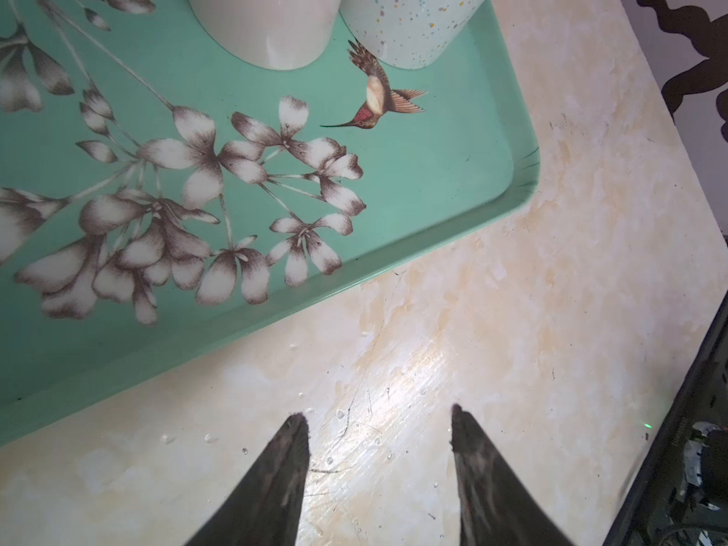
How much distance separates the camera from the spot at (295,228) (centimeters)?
17.7 cm
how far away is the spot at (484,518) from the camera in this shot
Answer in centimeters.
7.4 cm
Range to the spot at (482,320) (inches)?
8.8 in
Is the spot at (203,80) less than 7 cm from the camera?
no
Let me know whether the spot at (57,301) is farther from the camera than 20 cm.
no
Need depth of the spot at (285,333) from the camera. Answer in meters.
0.174 m
